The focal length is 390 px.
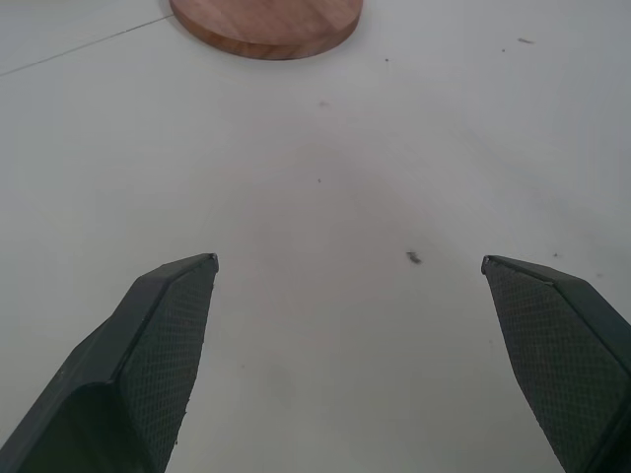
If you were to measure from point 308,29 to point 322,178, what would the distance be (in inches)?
4.58

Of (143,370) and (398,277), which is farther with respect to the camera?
(398,277)

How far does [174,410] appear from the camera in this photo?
0.239 ft

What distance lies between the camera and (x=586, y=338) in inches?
2.54

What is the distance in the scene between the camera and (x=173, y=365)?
72mm

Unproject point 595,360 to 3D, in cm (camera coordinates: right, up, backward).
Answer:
(4.5, -2.0, -6.2)

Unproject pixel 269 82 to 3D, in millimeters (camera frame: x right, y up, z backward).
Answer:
(-27, 92, -228)

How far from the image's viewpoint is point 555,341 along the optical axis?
73 millimetres

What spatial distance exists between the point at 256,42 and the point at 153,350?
0.217 metres

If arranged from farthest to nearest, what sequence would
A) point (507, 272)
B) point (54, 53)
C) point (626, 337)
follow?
point (54, 53) → point (507, 272) → point (626, 337)

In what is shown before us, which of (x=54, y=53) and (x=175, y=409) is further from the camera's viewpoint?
(x=54, y=53)

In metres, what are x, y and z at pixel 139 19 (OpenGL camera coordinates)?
(-0.110, 0.137, -0.240)

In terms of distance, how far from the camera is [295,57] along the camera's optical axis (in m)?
0.242

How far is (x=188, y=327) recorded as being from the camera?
0.265 ft

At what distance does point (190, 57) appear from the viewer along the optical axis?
230mm

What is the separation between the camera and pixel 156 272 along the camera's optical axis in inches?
3.16

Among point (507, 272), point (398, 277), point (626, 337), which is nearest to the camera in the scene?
point (626, 337)

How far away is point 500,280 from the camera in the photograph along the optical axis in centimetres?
9.6

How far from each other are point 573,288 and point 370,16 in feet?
0.850

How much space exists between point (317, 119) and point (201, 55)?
0.275ft

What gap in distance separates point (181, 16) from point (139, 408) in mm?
249

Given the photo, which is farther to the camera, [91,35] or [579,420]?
[91,35]

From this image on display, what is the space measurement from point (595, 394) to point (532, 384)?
1.8 centimetres
